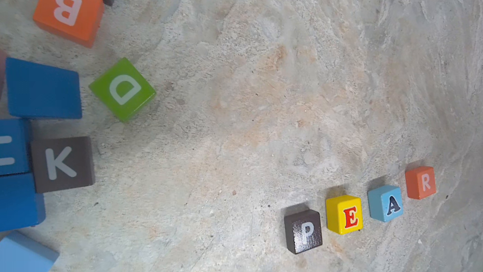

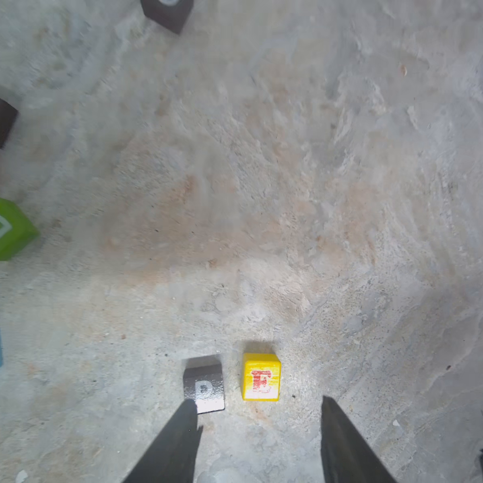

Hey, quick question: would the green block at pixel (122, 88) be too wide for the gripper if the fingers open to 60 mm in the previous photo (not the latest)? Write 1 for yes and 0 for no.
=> 0
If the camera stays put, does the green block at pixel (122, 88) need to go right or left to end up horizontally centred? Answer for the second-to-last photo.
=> right
